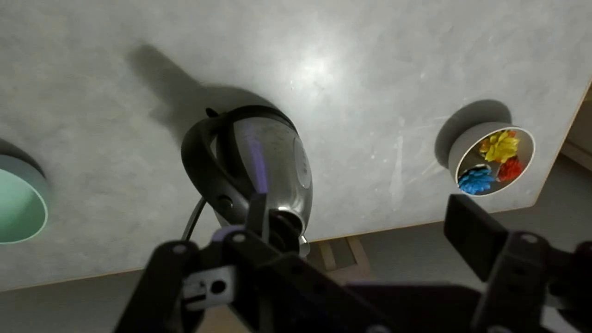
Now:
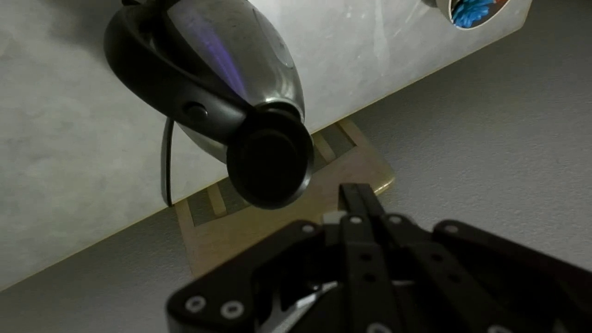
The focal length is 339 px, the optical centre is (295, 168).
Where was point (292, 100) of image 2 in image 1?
[299, 213]
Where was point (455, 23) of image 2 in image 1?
[460, 188]
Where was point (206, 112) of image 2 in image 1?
[232, 204]
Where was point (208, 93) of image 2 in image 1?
[238, 192]
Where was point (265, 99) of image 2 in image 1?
[278, 207]
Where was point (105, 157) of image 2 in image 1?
[147, 207]
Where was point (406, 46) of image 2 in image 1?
[419, 193]
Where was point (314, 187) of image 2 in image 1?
hidden
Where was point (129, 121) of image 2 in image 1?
[177, 186]
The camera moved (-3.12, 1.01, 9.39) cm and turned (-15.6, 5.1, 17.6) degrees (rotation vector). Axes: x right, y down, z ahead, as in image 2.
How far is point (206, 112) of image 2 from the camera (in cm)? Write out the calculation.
In image 1: (232, 204)
Lens distortion: small
Corrected for the turn = (232, 204) rotated by (15.6, -5.1, -17.6) degrees = (200, 135)
Parallax in y = 135 - 112 = 23 px
Pixels from centre = 135 - 168 = -33 px
Depth = (focal length * move down - pixels from centre * move ahead) / parallax = (339 * 1.01 - (-33) * 9.39) / 23 = (342.39 - (-309.87)) / 23 = 652.26 / 23 = 28.4 cm
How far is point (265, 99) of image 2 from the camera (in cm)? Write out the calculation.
In image 1: (278, 207)
Lens distortion: small
Corrected for the turn = (278, 207) rotated by (15.6, -5.1, -17.6) degrees = (246, 124)
Parallax in y = 124 - 99 = 25 px
Pixels from centre = 124 - 168 = -44 px
Depth = (focal length * move down - pixels from centre * move ahead) / parallax = (339 * 1.01 - (-44) * 9.39) / 25 = (342.39 - (-413.16)) / 25 = 755.55 / 25 = 30.2 cm
